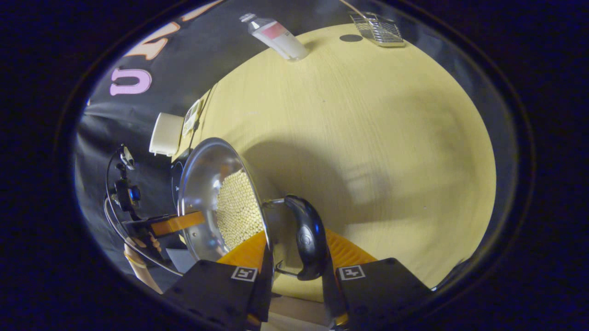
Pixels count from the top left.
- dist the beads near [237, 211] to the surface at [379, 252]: 9.5 in
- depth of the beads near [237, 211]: 9.4 in
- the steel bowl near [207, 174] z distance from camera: 10.6 in
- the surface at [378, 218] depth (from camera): 6.2 in
